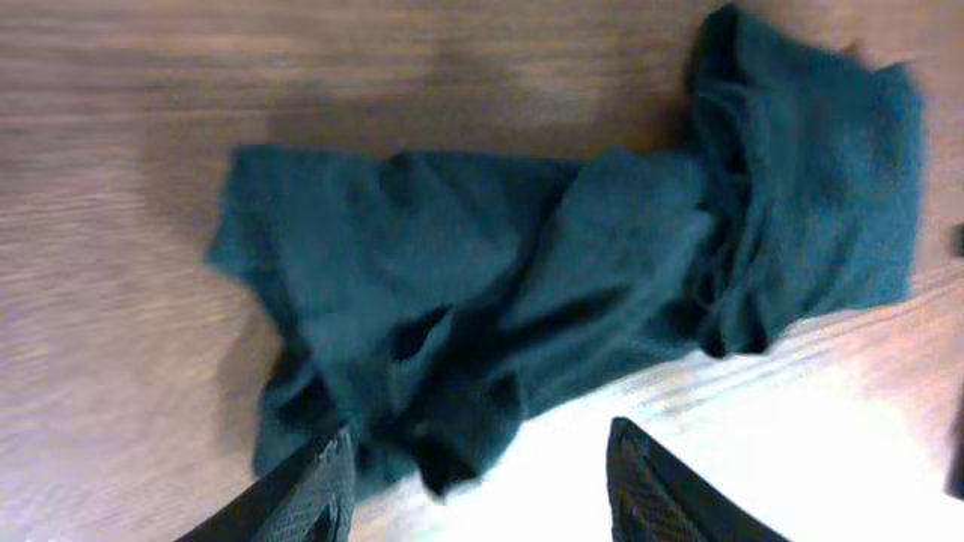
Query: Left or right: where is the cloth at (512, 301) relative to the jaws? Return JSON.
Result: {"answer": "right"}
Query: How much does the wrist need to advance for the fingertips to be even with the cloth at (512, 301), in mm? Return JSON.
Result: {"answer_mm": 75}
